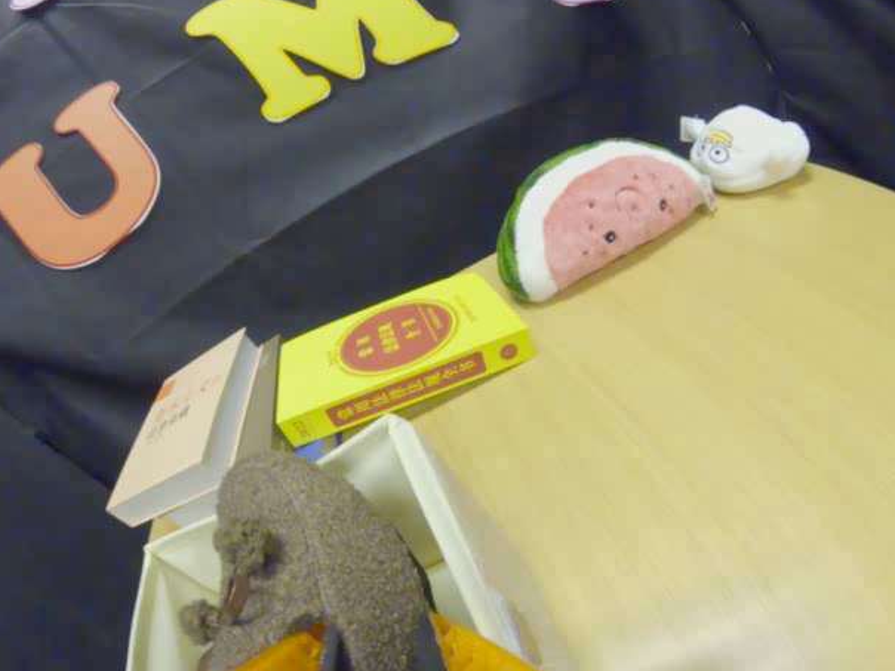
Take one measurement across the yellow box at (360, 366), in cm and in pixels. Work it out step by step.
Physical size ≈ 26.7 cm
Edge pixels: (277, 397), (512, 310)
Apparent size = √((512 − 277)² + (397 − 310)²) = 251 px
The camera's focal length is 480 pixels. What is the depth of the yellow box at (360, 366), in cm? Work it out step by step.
Distance = focal length × physical size / apparent size = 480 × 26.7 / 251 = 51.1 cm
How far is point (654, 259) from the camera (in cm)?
49.7
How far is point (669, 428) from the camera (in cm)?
33.3
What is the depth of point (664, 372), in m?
0.38
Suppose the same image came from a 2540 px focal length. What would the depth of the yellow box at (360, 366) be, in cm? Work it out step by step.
Distance = focal length × physical size / apparent size = 2540 × 26.7 / 251 = 270.2 cm
